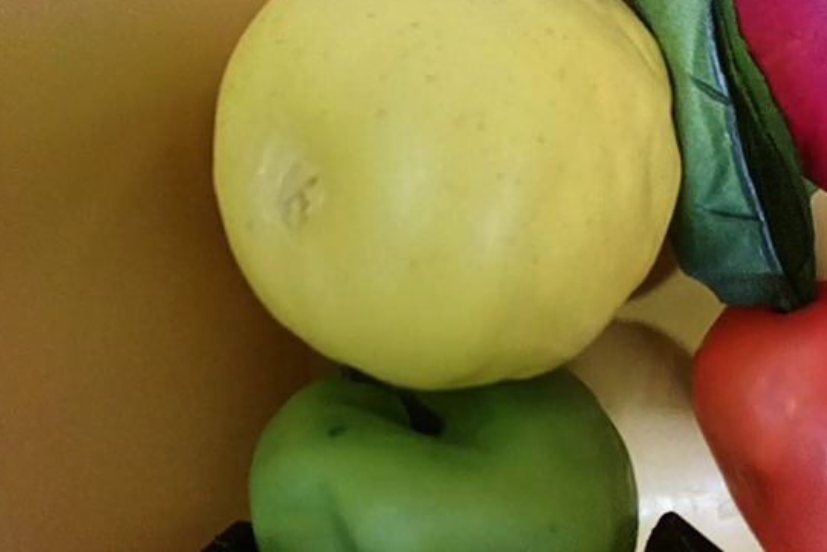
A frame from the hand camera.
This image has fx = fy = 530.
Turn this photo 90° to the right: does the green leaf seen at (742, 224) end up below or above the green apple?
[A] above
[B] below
B
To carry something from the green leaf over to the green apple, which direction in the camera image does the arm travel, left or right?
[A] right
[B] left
B
